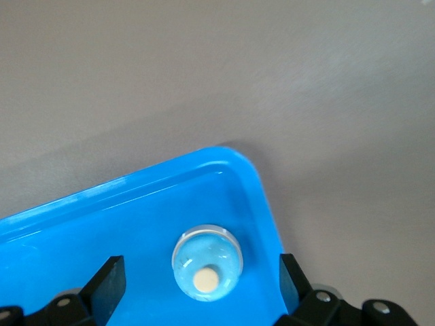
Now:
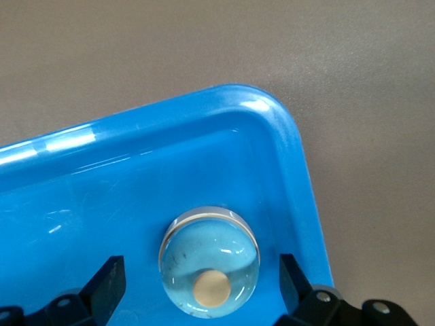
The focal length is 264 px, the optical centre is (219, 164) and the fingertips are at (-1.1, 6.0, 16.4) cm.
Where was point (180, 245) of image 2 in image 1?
[185, 252]
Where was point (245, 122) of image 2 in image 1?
[223, 169]
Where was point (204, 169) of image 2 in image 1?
[199, 199]
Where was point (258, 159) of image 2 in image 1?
[235, 191]
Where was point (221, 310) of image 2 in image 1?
[215, 295]
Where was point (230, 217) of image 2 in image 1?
[218, 231]
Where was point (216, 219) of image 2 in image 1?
[208, 234]
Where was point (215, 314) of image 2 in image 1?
[211, 297]
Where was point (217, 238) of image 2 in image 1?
[208, 246]
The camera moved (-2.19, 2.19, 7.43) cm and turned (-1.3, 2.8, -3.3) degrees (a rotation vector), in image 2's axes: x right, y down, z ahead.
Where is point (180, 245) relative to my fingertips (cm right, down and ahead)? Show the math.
In image 1: (185, 252)
Lens distortion: small
Corrected for the turn = (185, 252) rotated by (1.3, -2.8, 3.3) degrees = (167, 244)
Shift in x = 167 - 180 = -13 px
Pixels from centre = 167 - 219 = -52 px
Depth = (focal length * move right - pixels from centre * move ahead) / shift = (264 * (-2.19) - (-52) * 7.43) / (-13) = (-578.16 - (-386.36)) / (-13) = -191.8 / (-13) = 14.8 cm
Right of the camera = (x - centre x) * depth / focal length = (180 - 219) * 14.8 / 264 = -2.2 cm
Down from the camera = (y - centre y) * depth / focal length = (245 - 164) * 14.8 / 264 = 4.5 cm
From the fingertips = (right, down, depth) - fingertips = (-2.2, 4.5, 14.8) - (-1.1, 6.0, 16.4) = (-1.1, -1.5, -1.6) cm
Between the fingers? maybe
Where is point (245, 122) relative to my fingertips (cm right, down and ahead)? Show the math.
In image 1: (223, 169)
Lens distortion: small
Corrected for the turn = (223, 169) rotated by (1.3, -2.8, 3.3) degrees = (210, 163)
Shift in y = 163 - 122 = 41 px
Pixels from centre = 163 - 164 = -1 px
Depth = (focal length * move down - pixels from centre * move ahead) / shift = (264 * 2.19 - (-1) * 7.43) / 41 = (578.16 - (-7.43)) / 41 = 585.59 / 41 = 14.3 cm
Right of the camera = (x - centre x) * depth / focal length = (245 - 219) * 14.3 / 264 = 1.4 cm
Down from the camera = (y - centre y) * depth / focal length = (122 - 164) * 14.3 / 264 = -2.3 cm
From the fingertips = (right, down, depth) - fingertips = (1.4, -2.3, 14.3) - (-1.1, 6.0, 16.4) = (2.5, -8.3, -2.1) cm
Between the fingers? no
